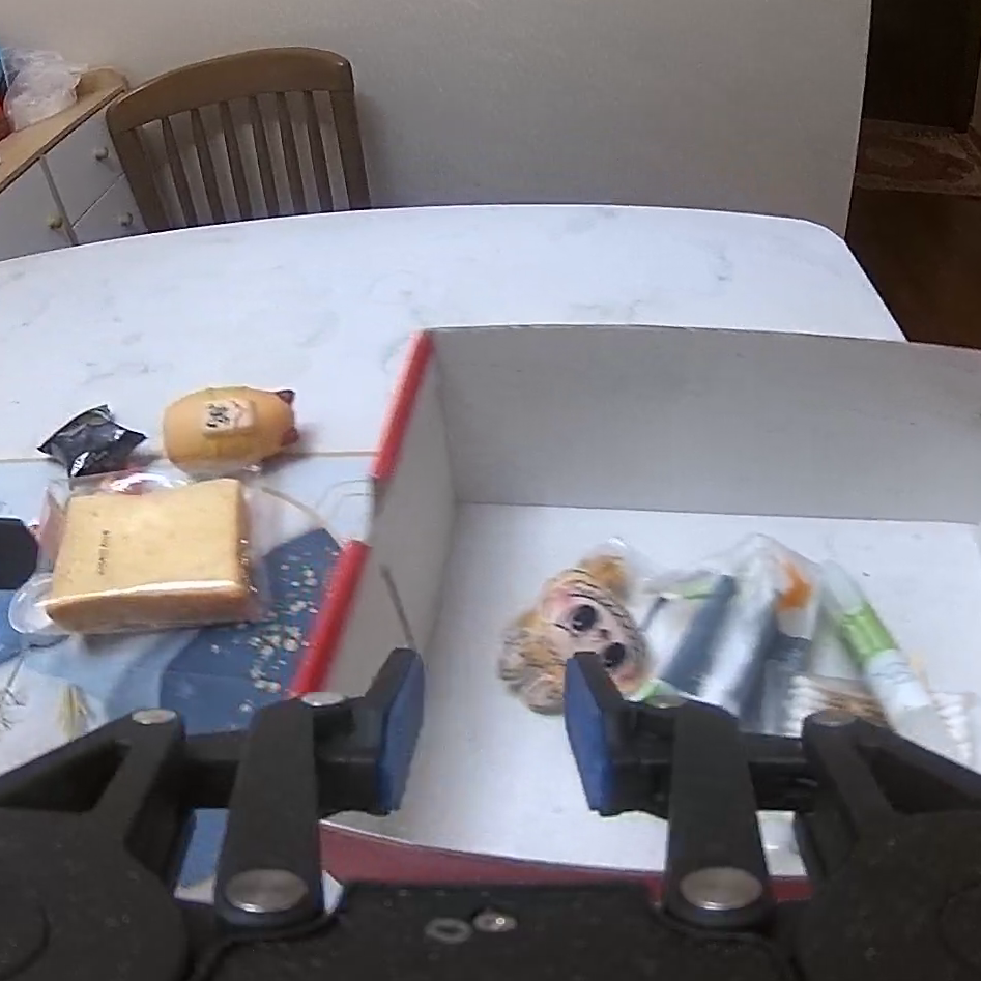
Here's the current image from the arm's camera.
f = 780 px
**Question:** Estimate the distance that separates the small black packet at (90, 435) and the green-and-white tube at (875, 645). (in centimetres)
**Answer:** 42.2 cm

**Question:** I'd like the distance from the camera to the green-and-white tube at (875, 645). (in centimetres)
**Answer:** 25.8 cm

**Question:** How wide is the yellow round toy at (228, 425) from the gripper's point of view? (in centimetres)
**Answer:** 4.6 cm

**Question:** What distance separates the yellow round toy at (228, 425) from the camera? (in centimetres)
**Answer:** 37.9 cm

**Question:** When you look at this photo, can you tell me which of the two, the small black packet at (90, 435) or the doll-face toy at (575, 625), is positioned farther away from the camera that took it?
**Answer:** The small black packet

